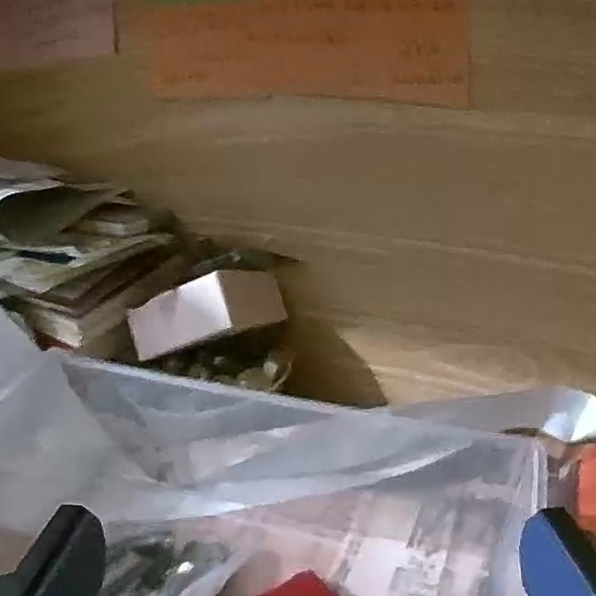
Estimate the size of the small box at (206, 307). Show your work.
True size ≈ 9.5 cm
Endpoints: (131, 330), (277, 287)
Size in the image = √((277 - 131)² + (330 - 287)²) = 152 px
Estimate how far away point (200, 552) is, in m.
0.280
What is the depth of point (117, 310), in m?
0.370
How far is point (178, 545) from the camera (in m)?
0.302
